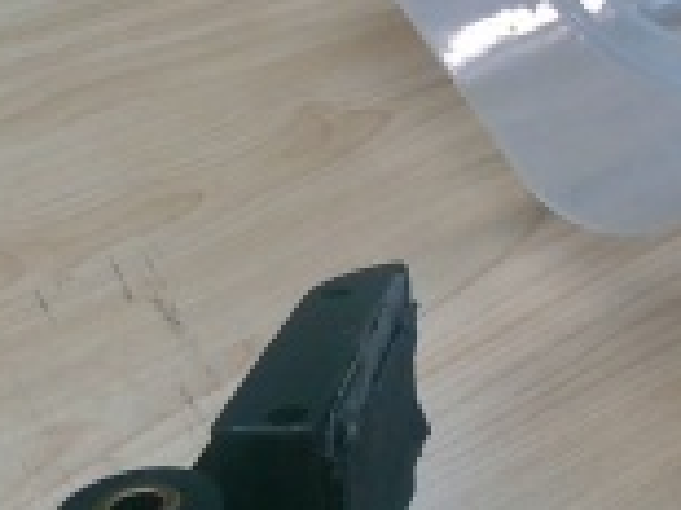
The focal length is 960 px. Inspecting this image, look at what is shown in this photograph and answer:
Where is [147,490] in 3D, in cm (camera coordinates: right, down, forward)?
(-1.5, 1.9, 8.0)

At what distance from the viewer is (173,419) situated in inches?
9.96

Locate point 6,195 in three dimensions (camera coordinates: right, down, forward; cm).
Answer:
(-9.3, -1.6, 30.8)

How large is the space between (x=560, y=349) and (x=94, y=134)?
161 mm

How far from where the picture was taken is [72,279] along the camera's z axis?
286 millimetres

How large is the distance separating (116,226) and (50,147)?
0.040m

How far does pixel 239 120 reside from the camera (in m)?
0.326

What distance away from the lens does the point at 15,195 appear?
1.011ft

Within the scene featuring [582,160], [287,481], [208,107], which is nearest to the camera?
[287,481]

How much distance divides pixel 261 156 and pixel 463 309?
8.6cm

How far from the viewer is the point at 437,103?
329mm

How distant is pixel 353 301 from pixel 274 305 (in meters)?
0.171

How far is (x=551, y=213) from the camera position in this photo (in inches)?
11.58

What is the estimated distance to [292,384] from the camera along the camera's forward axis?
0.291 ft

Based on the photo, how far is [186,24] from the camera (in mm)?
360

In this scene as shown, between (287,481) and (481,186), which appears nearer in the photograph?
(287,481)

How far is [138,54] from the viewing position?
0.350 m

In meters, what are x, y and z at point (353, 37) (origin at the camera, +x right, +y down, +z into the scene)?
(0.007, -0.076, 0.353)

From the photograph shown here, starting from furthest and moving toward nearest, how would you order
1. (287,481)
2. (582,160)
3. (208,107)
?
(208,107), (582,160), (287,481)

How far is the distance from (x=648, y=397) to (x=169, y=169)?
16.0cm

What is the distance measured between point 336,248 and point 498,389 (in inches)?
2.63

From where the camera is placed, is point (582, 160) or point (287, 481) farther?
point (582, 160)
